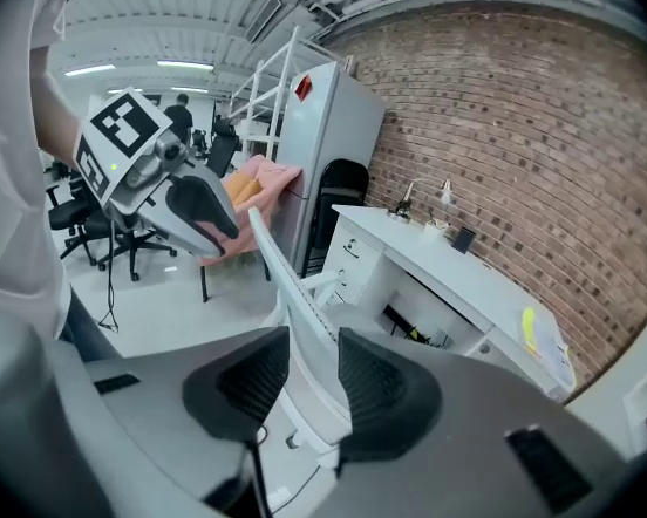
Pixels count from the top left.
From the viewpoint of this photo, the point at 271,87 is 1.85 m away.
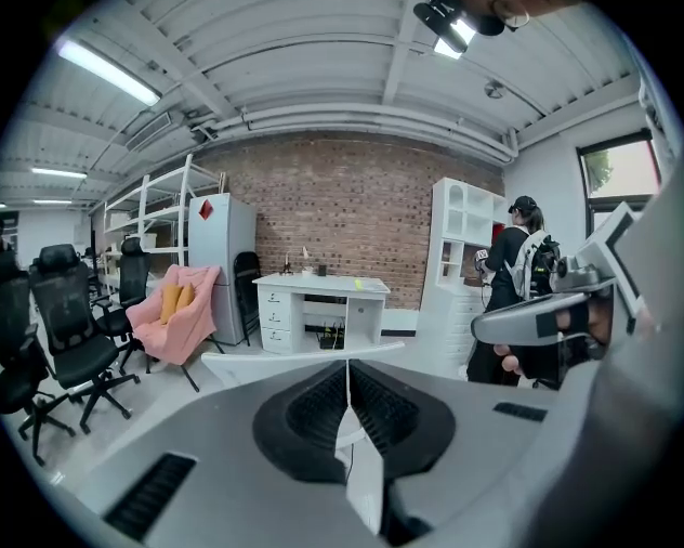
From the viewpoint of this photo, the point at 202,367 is 1.09 m away.
